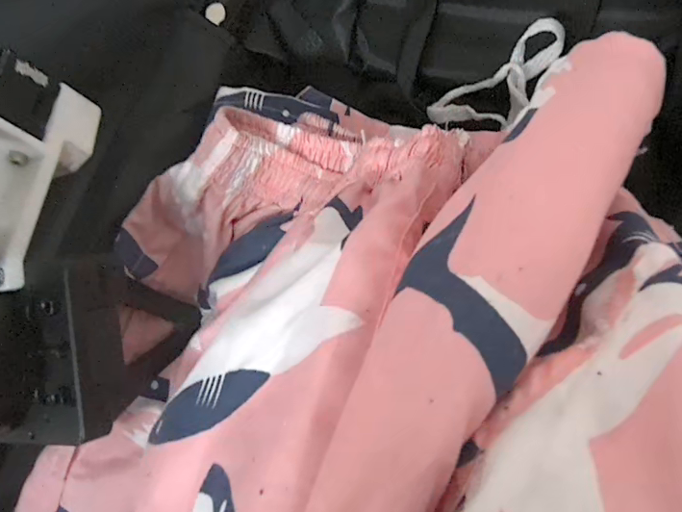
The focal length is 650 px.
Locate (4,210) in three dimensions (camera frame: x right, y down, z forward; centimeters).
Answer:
(-12.8, -1.7, 26.8)

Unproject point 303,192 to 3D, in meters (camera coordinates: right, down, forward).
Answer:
(-0.018, -0.030, 0.344)

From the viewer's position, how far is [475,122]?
0.336 m

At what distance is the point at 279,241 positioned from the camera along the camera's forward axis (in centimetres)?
28.0

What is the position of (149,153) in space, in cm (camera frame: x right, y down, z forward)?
(-10.7, -5.5, 38.6)

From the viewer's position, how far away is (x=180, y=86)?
0.395 metres

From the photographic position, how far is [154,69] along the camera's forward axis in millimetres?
401

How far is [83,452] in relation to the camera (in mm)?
320

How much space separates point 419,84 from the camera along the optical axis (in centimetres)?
36.1

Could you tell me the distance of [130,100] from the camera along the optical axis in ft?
1.310

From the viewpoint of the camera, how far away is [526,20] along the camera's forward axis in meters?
0.321

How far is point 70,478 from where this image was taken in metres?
0.320
